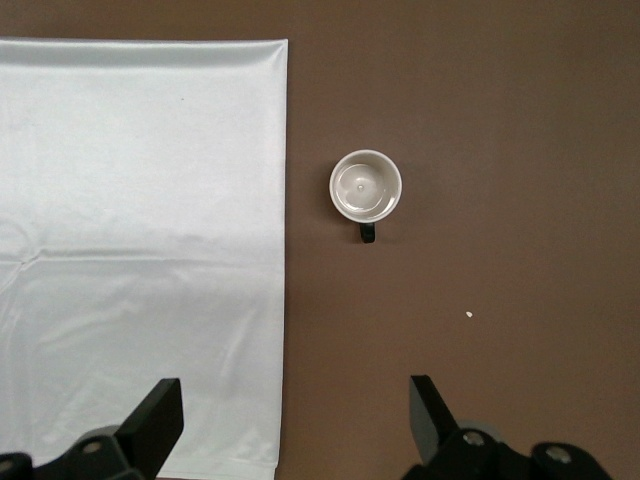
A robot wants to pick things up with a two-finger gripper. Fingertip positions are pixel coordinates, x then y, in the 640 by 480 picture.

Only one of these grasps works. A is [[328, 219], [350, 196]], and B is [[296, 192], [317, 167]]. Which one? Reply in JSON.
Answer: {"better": "A", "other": "misses"}

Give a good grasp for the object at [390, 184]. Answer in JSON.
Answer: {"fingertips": [[365, 174], [412, 171]]}

